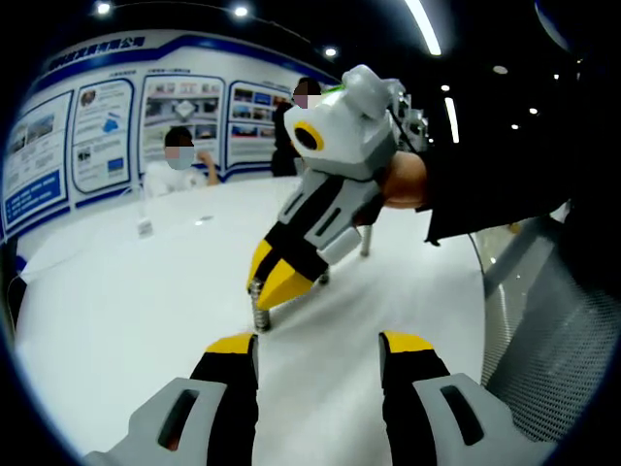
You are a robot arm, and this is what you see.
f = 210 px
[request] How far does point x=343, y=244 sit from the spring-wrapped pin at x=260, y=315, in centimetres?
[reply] Around 10.1 centimetres, point to point.
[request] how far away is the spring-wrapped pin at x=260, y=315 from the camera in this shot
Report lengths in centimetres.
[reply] 17.4 centimetres, roughly.
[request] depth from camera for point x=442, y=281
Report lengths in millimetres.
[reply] Around 274 millimetres.
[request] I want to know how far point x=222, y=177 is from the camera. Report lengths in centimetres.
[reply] 214.1 centimetres or so.
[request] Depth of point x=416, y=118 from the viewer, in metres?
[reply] About 2.511 metres from the camera.
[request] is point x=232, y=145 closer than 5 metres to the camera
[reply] Yes
